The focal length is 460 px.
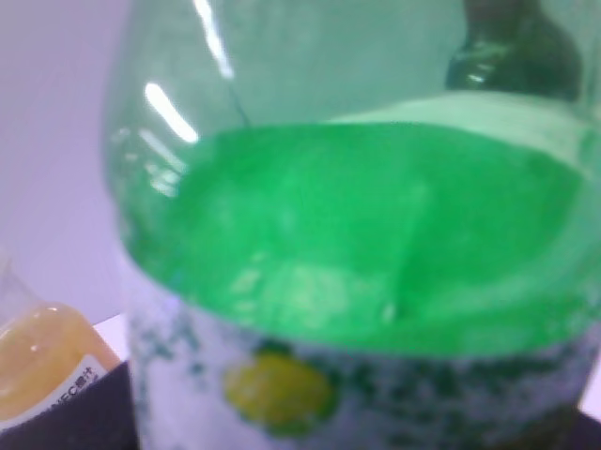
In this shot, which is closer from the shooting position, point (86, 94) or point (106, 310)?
point (86, 94)

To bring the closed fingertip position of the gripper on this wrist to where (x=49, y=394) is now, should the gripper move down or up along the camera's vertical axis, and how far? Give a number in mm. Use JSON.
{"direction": "down", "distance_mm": 44}

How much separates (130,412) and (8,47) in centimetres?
34.1

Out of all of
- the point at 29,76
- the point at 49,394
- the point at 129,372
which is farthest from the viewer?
the point at 29,76

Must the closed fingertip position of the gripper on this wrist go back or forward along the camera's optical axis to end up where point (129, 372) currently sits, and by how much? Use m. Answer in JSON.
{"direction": "back", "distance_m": 0.037}

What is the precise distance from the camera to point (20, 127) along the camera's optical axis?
1.141 feet

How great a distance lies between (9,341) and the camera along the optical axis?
19.3 centimetres

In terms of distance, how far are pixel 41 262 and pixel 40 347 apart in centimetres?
23.8

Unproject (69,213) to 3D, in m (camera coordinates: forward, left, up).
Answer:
(0.387, 0.195, -0.002)

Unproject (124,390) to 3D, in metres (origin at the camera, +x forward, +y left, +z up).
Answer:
(0.076, 0.029, -0.030)

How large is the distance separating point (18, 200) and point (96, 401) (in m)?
0.360

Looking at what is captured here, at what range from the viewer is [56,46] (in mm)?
328

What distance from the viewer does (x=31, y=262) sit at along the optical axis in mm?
398

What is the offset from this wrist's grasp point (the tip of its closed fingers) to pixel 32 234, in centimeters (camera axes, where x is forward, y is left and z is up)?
(26.8, 22.8, 1.2)

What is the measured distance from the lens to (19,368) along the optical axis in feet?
0.606

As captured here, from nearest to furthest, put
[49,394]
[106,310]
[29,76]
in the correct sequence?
1. [49,394]
2. [29,76]
3. [106,310]

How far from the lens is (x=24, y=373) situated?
186 mm

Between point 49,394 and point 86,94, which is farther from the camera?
point 86,94

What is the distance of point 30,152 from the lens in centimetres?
35.8

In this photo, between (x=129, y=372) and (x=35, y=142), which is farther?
(x=35, y=142)

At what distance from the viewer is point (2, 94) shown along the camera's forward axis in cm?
33.5

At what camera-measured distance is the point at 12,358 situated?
187mm

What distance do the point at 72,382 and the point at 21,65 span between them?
241mm

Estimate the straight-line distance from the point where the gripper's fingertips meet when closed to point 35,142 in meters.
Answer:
0.324

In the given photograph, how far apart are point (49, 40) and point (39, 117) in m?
0.058

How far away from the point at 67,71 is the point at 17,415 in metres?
0.244

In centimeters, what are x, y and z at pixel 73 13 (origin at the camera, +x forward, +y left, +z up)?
(32.1, 15.9, 13.6)
